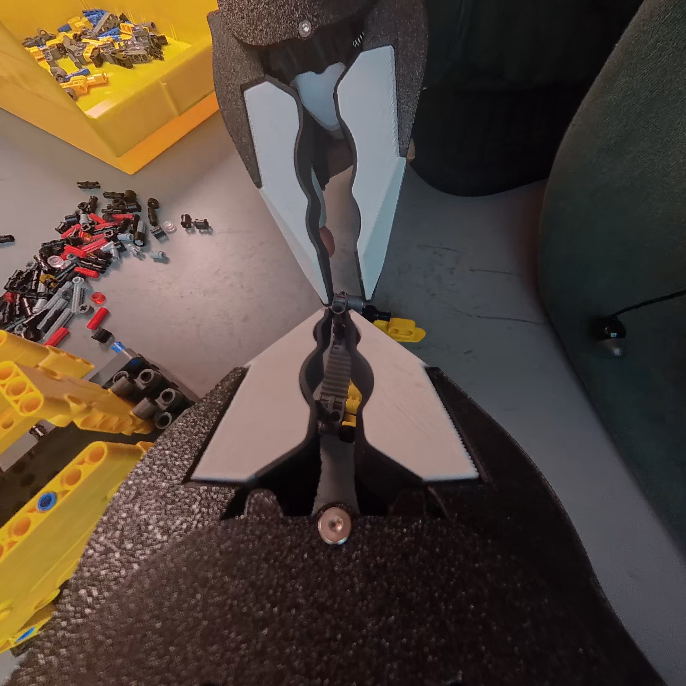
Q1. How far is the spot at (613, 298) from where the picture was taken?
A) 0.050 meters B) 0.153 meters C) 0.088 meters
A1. B

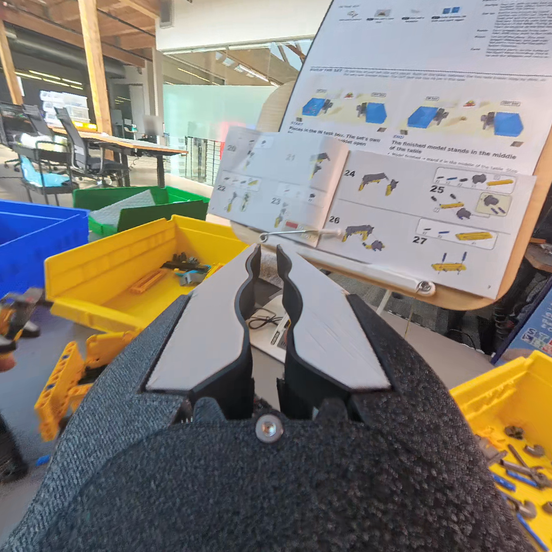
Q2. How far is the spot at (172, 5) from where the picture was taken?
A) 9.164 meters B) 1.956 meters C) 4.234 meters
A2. C

